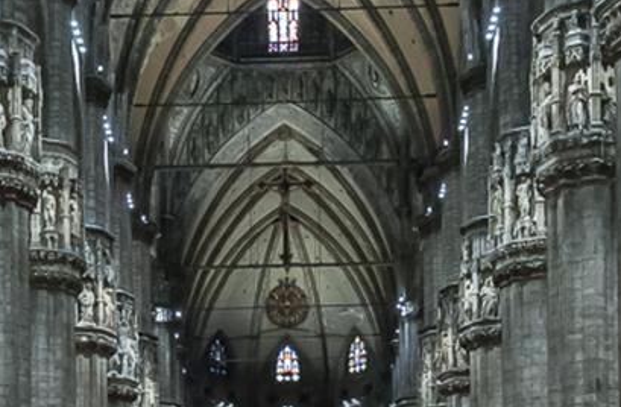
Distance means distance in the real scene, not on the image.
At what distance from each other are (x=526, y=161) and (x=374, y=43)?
84.8 ft

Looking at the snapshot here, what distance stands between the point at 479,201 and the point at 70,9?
13713 mm

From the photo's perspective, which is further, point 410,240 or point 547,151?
point 410,240

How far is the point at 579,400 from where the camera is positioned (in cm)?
3561

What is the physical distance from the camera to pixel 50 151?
45274mm

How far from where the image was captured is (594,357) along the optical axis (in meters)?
35.7

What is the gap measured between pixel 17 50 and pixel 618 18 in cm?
1293

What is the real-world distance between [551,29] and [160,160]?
124ft

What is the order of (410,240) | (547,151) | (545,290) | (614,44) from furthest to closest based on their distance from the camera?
(410,240) → (545,290) → (547,151) → (614,44)

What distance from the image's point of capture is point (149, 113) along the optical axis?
67.5 meters

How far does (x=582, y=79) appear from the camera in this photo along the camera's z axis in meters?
36.1

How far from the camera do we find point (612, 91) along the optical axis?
35.8 meters

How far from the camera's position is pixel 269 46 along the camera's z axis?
7822 cm

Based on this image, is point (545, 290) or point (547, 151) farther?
point (545, 290)

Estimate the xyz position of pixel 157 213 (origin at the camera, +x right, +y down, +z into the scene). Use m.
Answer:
(-6.48, 0.41, 79.62)

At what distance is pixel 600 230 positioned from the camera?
117ft

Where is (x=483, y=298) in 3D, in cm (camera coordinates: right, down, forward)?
(465, 255, 5083)

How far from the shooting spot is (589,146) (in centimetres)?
3567

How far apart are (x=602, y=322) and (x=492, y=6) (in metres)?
16.8

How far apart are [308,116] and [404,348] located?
10610 millimetres

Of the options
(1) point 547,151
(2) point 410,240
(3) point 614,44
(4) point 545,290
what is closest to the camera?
(3) point 614,44

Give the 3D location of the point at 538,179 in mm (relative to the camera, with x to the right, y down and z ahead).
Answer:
(4453, -455, 37183)
